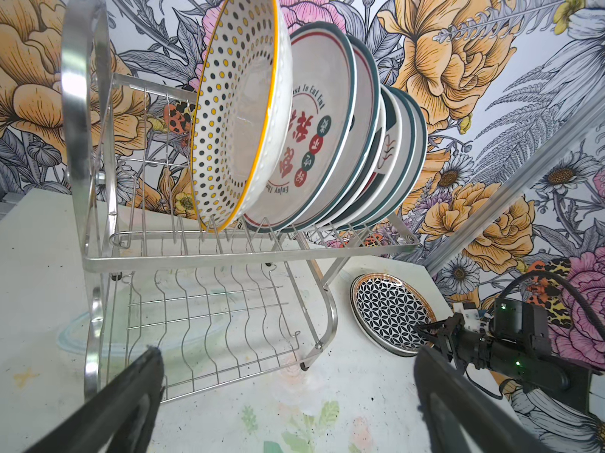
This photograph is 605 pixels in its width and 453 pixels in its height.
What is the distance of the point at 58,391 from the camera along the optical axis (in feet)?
1.057

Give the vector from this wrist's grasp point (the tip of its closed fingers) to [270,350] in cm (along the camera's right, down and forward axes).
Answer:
(-5.7, 16.9, 38.9)

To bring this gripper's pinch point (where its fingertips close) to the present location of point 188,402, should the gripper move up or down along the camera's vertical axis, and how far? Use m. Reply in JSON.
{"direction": "down", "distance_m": 0.195}

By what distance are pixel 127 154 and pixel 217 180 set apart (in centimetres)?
33.9

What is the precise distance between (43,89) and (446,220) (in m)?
1.008

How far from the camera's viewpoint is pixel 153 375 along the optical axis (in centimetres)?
8.6

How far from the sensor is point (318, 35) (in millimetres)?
237

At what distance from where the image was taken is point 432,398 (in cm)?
9.1

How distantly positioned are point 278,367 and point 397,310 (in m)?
0.345

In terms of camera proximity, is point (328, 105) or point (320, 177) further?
point (328, 105)

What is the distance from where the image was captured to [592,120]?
0.646 m

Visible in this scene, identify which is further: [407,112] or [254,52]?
[407,112]

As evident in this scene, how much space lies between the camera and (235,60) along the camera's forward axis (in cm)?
26.5

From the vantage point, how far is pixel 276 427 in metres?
0.406

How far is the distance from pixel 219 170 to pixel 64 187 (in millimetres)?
462

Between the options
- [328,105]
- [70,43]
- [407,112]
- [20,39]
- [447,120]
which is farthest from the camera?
[447,120]

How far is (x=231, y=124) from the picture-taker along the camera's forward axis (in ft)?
0.910

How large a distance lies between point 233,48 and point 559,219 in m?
0.852

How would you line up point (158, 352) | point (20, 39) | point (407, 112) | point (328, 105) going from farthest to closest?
1. point (20, 39)
2. point (407, 112)
3. point (328, 105)
4. point (158, 352)

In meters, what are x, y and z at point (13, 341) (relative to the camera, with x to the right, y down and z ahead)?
(-0.395, 0.147, 0.334)

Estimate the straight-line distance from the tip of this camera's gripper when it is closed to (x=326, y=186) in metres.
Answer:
0.159

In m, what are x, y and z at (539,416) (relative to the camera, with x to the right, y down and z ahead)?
(0.572, 0.431, 0.665)

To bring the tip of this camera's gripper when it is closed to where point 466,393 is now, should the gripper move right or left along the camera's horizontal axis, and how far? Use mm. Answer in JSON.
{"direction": "right", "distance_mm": 51}

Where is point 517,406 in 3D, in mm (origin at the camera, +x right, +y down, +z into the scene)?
(551, 431, 701)

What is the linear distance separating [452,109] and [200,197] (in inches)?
23.01

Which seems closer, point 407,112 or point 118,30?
point 407,112

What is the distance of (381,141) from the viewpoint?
0.767 feet
